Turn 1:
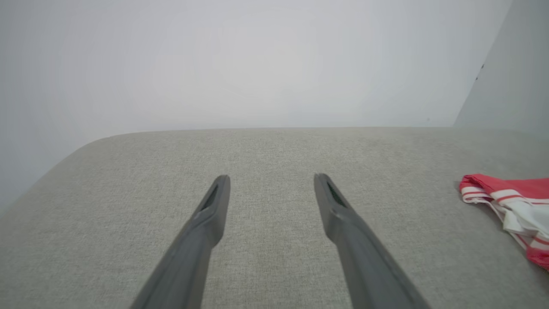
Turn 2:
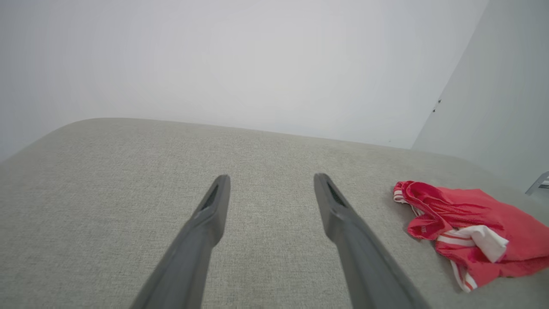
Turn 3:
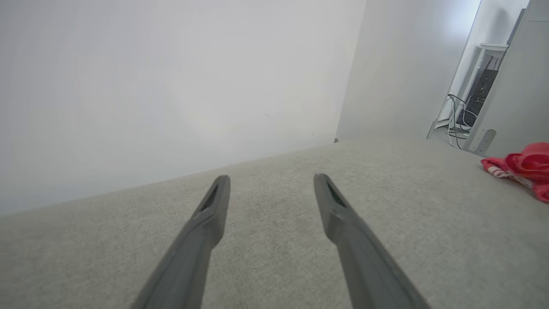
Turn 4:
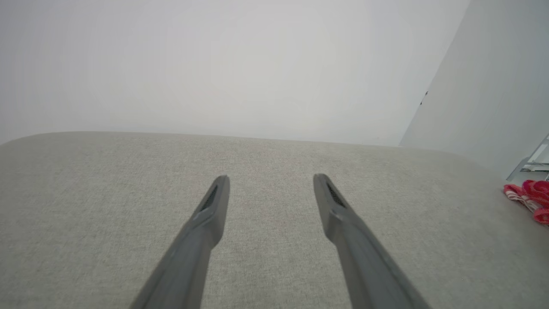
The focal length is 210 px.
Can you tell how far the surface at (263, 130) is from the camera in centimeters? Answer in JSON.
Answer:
{"value_cm": 63.3}
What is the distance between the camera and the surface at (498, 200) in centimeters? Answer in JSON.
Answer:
{"value_cm": 37.3}
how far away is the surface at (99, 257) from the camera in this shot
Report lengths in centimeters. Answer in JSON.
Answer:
{"value_cm": 18.6}
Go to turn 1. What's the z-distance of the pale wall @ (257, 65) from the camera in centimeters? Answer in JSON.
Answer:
{"value_cm": 54.6}
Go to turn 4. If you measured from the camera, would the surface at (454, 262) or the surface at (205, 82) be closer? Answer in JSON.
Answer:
{"value": "surface at (454, 262)"}
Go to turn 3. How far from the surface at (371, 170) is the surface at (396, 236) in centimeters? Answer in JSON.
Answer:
{"value_cm": 12.1}
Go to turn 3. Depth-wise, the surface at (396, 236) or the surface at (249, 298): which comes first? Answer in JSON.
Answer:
{"value": "surface at (249, 298)"}
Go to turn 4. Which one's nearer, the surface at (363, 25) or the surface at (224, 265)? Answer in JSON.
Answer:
{"value": "surface at (224, 265)"}
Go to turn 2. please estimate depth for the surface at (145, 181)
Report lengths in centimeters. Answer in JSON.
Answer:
{"value_cm": 29.0}
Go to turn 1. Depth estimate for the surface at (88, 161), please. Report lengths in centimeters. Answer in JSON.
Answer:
{"value_cm": 35.9}
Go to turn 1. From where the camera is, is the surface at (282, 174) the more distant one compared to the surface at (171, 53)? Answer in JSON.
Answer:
{"value": false}
